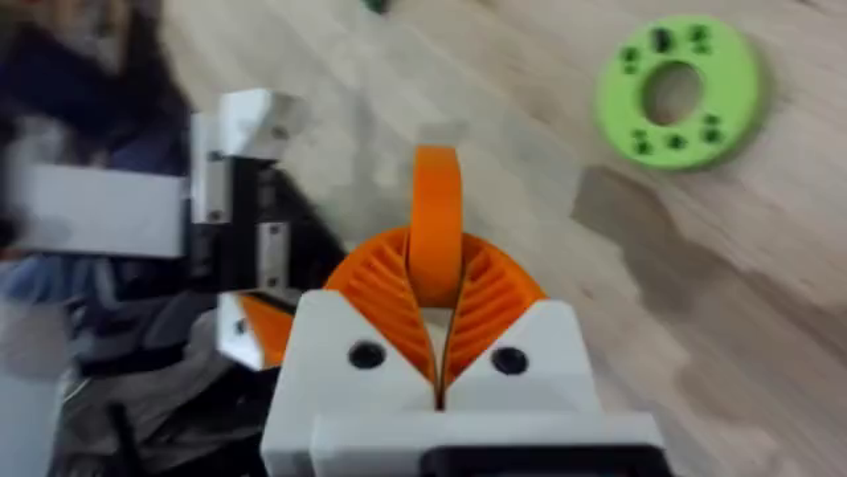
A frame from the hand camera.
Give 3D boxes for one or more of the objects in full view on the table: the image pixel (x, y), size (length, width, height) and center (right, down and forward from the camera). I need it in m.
- green ring: [729, 70]; [0.088, 0.087, 0.021]; [0.156, -0.087, 0.294] m

